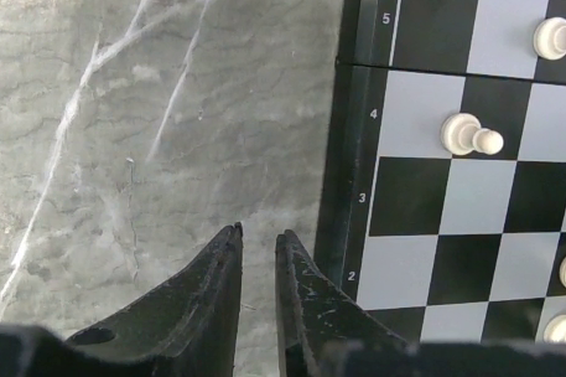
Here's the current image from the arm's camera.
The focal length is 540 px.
**Question:** Rotate the picture 90 degrees anticlockwise: which edge, bottom or top, is the white pawn at column 556, row 37 now closer to?
**Answer:** top

**Question:** Do you agree or disagree: the gripper isn't to the left of the white pawn at column 556, row 37 in the wrist camera image.
**Answer:** disagree

**Question:** If the image is read out row by row starting from the top, is the small cream pawn at column 465, row 137 reached after the white pawn at column 556, row 37?
**Answer:** yes

